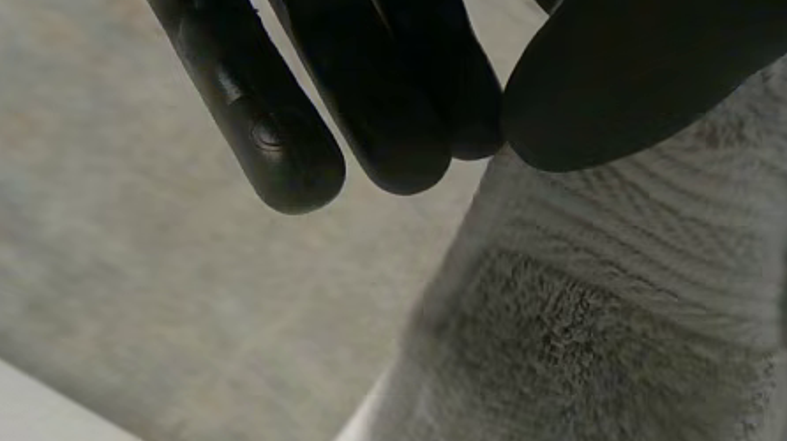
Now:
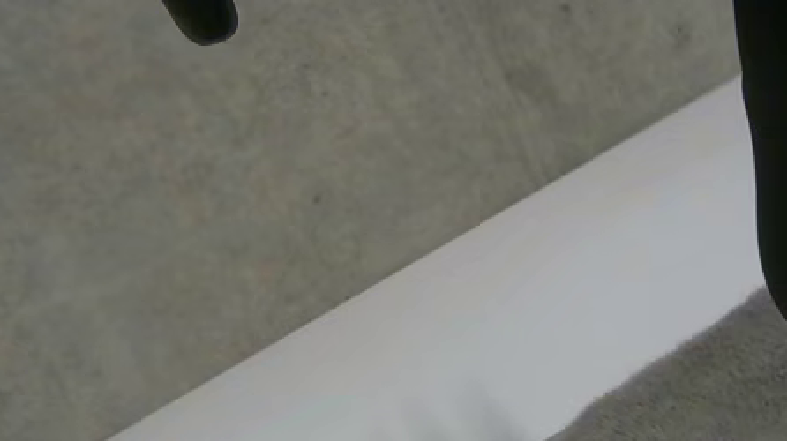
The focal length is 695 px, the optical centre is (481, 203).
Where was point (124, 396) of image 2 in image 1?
[332, 401]
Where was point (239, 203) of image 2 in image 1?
[353, 212]
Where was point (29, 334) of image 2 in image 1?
[240, 382]
